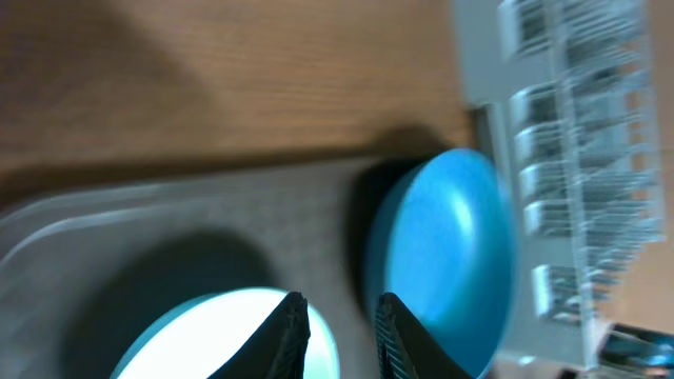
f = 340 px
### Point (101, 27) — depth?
Approximately 175 mm.

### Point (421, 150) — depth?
Approximately 345 mm.

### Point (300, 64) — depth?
Approximately 254 mm.

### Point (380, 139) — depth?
Approximately 306 mm.

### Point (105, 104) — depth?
Approximately 174 mm.

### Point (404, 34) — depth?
Approximately 336 mm.

